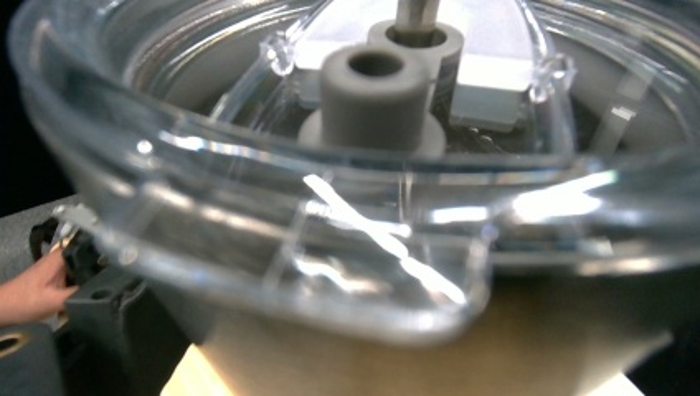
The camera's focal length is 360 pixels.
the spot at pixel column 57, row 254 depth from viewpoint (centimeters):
39.1
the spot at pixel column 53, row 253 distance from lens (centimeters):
39.3
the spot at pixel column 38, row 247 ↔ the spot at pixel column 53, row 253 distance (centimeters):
5.0
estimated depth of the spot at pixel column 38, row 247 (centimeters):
42.1
